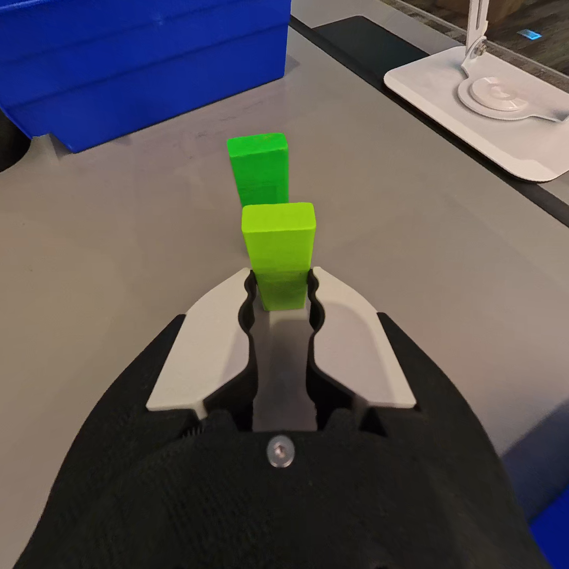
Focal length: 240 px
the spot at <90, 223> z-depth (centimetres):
21.0
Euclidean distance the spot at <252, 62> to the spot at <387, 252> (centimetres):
27.0
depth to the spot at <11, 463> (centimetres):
13.6
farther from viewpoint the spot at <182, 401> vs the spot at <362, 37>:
spot at <362, 37>
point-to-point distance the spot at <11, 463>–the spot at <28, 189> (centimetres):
23.1
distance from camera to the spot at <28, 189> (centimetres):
22.8
